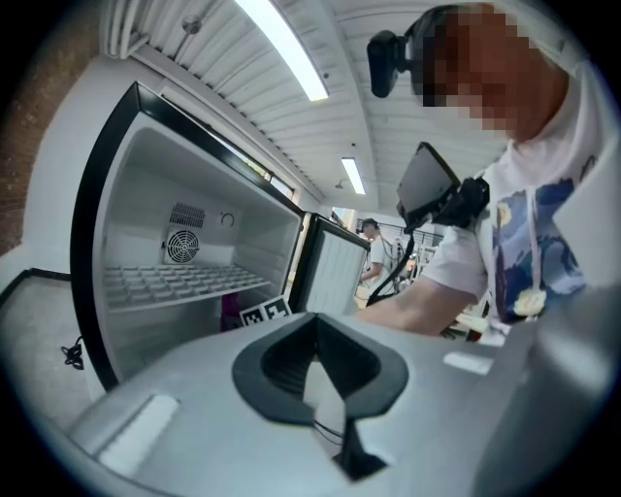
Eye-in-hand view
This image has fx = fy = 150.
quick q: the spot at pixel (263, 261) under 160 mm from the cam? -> no
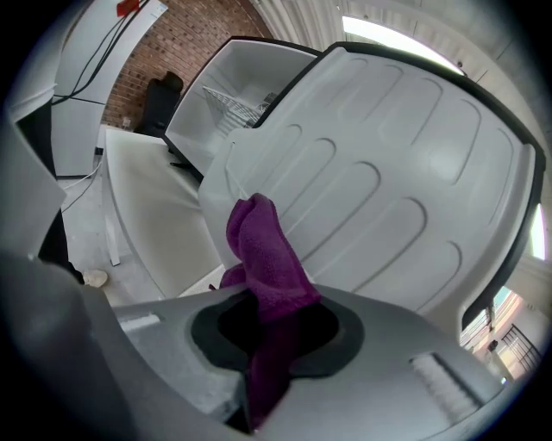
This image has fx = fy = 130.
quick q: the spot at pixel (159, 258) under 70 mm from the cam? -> no
